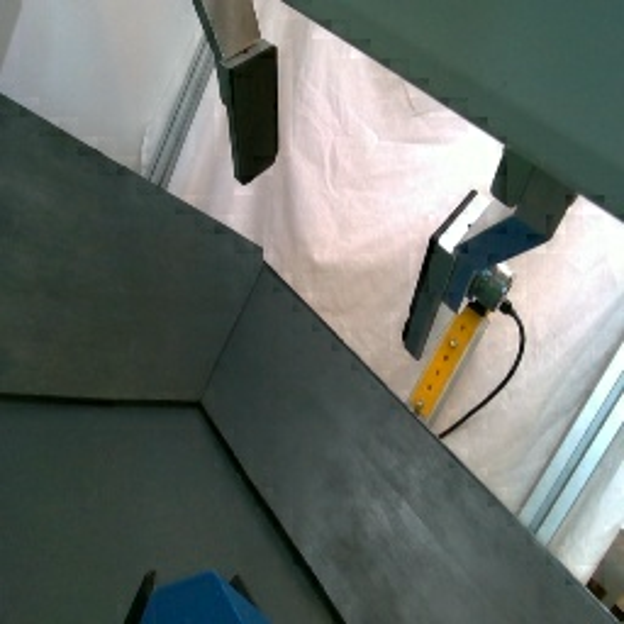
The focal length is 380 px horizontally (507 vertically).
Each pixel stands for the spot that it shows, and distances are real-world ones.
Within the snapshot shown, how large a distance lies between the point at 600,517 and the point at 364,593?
29.1 centimetres

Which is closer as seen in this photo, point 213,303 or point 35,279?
point 35,279

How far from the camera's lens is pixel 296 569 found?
1.319ft

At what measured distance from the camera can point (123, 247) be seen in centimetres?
43.5

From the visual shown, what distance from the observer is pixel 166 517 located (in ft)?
1.14

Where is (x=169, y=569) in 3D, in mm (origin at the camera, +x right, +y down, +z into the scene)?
(-111, 156, 310)

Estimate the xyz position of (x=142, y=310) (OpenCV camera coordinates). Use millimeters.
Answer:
(-190, -3, 447)

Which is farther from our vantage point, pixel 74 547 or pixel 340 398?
pixel 340 398

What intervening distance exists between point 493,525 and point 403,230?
1.139 feet

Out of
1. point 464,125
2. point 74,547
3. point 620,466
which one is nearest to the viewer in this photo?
point 74,547

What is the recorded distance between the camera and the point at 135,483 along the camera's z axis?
0.35 metres

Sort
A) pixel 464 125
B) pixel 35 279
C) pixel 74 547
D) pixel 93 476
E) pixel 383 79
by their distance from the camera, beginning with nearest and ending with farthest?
1. pixel 74 547
2. pixel 93 476
3. pixel 35 279
4. pixel 464 125
5. pixel 383 79

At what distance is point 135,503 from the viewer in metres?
0.34

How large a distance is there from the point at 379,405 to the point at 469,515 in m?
0.14

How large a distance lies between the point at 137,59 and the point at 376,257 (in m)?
0.69

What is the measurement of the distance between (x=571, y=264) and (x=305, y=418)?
0.40 metres

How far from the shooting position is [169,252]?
0.49 metres

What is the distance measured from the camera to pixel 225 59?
13.4 cm

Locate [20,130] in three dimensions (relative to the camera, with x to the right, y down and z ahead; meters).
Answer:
(-0.269, -0.131, 0.358)

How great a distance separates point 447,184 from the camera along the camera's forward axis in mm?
607

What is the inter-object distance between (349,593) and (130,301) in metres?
0.34

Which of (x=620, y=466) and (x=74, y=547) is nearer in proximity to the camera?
(x=74, y=547)

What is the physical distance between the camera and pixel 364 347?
0.63 metres
